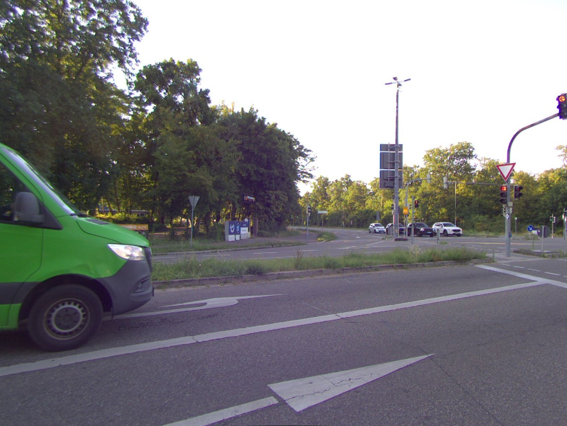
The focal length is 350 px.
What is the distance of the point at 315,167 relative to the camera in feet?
232

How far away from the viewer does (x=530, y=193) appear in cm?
6308

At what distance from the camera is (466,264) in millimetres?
11203

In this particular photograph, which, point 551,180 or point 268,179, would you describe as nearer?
point 268,179

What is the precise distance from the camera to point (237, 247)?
20.5 meters

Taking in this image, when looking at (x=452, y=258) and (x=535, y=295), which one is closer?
(x=535, y=295)

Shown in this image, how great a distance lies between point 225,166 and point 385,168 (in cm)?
1518

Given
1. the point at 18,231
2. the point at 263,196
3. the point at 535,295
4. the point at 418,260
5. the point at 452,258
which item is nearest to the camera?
the point at 18,231

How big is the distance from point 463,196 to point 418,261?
69468 millimetres

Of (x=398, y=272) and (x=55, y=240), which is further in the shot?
(x=398, y=272)

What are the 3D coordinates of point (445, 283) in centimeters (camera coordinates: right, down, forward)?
(373, 155, 794)

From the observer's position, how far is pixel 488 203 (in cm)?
6991

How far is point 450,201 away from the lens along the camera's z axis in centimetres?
7303

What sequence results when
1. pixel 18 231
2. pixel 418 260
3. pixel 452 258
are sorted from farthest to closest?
1. pixel 452 258
2. pixel 418 260
3. pixel 18 231

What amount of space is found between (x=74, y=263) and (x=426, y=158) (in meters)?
84.2

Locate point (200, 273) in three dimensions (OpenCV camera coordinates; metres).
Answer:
(-1.84, 1.29, 7.76)

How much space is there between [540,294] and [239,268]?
6.38 meters

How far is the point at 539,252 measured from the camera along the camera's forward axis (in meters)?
15.3

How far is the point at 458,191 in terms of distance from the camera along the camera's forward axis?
240 ft

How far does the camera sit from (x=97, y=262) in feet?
13.4

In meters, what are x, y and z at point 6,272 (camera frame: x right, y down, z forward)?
(-2.75, 0.57, 3.50)

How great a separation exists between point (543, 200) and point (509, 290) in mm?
66192

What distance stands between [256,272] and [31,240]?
512 centimetres
